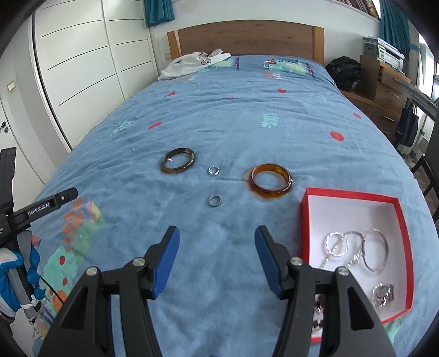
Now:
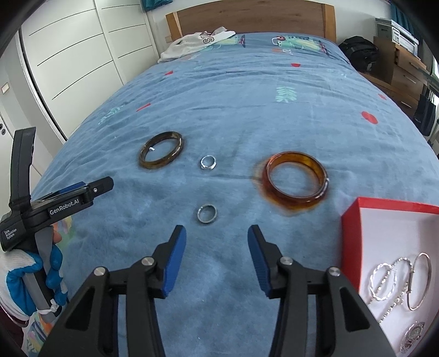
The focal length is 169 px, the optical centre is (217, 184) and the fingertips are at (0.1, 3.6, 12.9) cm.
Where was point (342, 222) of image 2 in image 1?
[300, 204]
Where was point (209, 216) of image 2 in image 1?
[216, 201]
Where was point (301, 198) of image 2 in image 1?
[273, 191]
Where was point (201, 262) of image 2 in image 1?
[213, 228]
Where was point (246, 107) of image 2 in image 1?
[239, 132]
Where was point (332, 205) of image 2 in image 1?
[294, 194]
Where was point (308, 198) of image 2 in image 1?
[278, 191]
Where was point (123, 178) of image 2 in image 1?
[151, 179]
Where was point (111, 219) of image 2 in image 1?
[142, 208]
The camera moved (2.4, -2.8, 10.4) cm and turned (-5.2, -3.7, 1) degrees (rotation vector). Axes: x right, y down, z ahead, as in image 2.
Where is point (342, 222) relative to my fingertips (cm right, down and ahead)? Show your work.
Match in image 1: (300, 204)
Lens distortion: too large to triangulate
Depth by eye ≈ 12.4 cm
Right of the camera ≈ 11.9 cm
Down from the camera ≈ 3.5 cm
From the fingertips = (right, down, depth) - fingertips = (11.9, 3.5, 12.4) - (0.1, 3.6, 12.9) = (11.8, -0.1, -0.5) cm
If I closed now, would that point be between the fingertips? no
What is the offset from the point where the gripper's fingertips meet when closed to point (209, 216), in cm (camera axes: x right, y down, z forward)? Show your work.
Match in image 1: (216, 201)
Lens distortion: small
Corrected for the turn = (216, 201) rotated by (5.2, 3.7, -1) degrees = (227, 186)
Parallax in y = 186 - 216 = -30 px
Pixels from centre = 186 - 184 = 2 px
Depth = (focal length × move down - pixels from centre × move ahead) / parallax = (169 × (-2.8) - 2 × 10.4) / (-30) = (-473.2 - 20.8) / (-30) = -494 / (-30) = 16.5 cm
Right of the camera = (x - centre x) × depth / focal length = (209 - 217) × 16.5 / 169 = -0.8 cm
Down from the camera = (y - centre y) × depth / focal length = (216 - 184) × 16.5 / 169 = 3.1 cm
From the fingertips = (right, down, depth) - fingertips = (-0.8, 3.1, 16.5) - (0.1, 3.6, 12.9) = (-0.9, -0.5, 3.6) cm
If I closed now, would that point be between the fingertips? no
